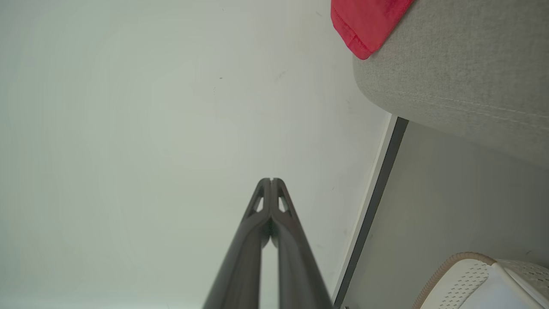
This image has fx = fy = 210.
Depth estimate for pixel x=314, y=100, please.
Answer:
62.6 cm
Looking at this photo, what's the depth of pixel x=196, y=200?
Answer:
73.7 cm
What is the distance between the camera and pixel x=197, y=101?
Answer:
59.9 cm
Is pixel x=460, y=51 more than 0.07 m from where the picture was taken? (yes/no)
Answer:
yes
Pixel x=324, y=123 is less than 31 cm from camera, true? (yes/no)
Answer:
no
